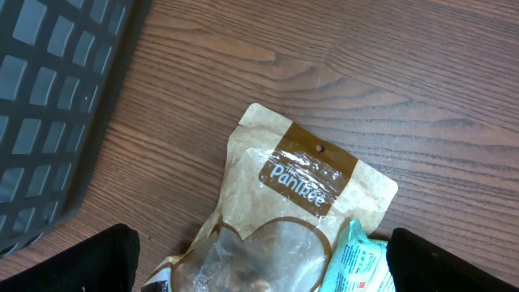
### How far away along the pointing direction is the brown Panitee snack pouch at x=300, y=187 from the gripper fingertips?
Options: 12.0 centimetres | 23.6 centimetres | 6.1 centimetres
12.0 centimetres

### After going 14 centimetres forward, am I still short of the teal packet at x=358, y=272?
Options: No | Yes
No

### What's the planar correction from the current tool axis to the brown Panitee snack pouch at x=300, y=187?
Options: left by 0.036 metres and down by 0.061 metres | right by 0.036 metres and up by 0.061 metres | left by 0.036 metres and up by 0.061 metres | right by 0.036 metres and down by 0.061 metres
right by 0.036 metres and down by 0.061 metres

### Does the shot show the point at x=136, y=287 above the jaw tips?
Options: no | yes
no

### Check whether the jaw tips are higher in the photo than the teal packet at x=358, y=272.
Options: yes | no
yes

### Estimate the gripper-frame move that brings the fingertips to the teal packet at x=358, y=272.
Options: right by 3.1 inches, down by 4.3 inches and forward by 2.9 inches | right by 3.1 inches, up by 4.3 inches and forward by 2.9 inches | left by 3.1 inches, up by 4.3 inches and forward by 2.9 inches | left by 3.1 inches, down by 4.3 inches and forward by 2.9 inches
right by 3.1 inches, down by 4.3 inches and forward by 2.9 inches

